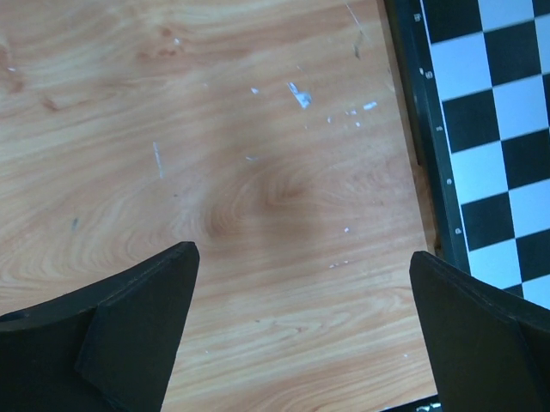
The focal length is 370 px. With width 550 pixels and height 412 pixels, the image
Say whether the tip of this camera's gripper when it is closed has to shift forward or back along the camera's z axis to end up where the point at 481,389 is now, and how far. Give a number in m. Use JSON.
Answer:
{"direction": "back", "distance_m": 0.065}

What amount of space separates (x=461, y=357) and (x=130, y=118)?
8.14 inches

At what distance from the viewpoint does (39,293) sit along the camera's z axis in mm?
240

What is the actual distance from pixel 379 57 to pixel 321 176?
3.13 inches

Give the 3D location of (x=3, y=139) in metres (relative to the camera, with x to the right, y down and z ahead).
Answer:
(-0.155, -0.038, 0.224)

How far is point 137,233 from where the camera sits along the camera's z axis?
23.5cm

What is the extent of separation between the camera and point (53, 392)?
0.229 ft

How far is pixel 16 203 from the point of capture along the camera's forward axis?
0.756 feet

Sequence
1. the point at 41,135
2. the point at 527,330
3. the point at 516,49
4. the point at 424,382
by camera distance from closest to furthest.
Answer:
the point at 527,330, the point at 516,49, the point at 41,135, the point at 424,382

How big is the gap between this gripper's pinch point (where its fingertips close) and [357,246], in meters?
0.100

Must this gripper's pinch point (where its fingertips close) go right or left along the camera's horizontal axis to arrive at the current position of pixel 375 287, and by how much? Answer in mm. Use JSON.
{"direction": "right", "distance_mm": 56}

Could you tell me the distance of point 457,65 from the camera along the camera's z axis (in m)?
0.204

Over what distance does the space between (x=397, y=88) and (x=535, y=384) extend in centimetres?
19.2

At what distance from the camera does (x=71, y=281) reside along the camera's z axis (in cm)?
23.9

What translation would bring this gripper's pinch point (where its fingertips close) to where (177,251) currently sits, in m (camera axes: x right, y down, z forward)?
(-0.046, -0.004, -0.013)

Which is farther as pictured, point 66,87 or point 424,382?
point 424,382

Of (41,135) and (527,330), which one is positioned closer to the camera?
(527,330)

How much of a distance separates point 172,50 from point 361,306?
198 mm

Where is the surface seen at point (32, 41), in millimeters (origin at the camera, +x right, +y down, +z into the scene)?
(-134, -91, 215)

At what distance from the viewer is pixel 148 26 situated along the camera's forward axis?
0.214 m

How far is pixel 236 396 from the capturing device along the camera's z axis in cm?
25.5

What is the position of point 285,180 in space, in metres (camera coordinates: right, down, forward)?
(0.007, -0.016, 0.231)

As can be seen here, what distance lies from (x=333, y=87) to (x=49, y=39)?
161 mm

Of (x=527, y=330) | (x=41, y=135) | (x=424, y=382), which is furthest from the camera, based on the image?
(x=424, y=382)

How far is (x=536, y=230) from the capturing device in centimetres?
22.1

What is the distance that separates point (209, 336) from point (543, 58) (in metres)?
0.268
